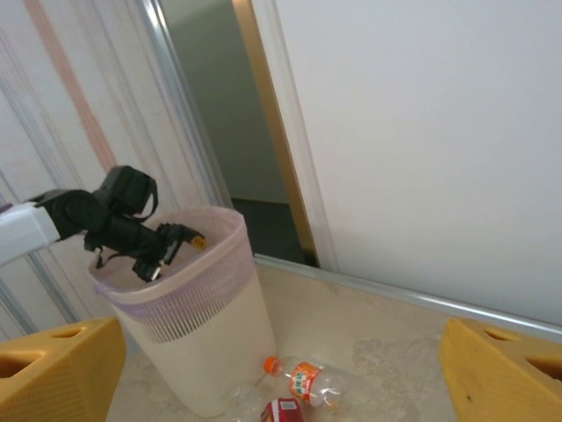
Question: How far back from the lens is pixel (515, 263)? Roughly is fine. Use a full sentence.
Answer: Judging by eye, pixel (515, 263) is 0.64 m from the camera.

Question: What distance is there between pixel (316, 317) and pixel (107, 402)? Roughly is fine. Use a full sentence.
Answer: The vector from pixel (316, 317) to pixel (107, 402) has a length of 0.71 m.

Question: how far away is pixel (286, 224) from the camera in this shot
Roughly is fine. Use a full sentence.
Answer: Pixel (286, 224) lies at roughly 2.96 m from the camera.

